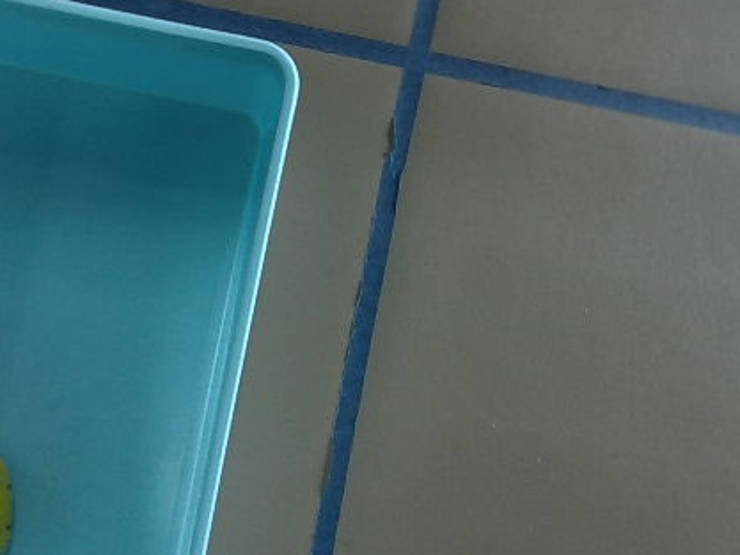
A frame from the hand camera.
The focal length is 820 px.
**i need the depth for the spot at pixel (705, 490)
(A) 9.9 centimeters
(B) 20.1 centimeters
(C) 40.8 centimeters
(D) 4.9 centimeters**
C

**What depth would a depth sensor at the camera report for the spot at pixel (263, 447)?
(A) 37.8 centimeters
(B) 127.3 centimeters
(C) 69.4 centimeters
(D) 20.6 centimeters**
A

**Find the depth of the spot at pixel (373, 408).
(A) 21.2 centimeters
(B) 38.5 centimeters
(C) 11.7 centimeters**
B

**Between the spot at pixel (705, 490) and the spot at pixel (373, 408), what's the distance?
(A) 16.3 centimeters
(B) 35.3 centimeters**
A

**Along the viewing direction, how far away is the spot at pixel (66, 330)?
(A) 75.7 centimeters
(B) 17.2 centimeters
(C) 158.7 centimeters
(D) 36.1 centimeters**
D

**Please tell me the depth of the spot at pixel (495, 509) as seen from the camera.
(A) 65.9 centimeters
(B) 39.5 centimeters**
B

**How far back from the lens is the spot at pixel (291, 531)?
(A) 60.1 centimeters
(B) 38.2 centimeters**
B

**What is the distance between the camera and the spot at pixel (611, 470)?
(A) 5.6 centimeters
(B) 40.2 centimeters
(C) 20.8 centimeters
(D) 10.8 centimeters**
B

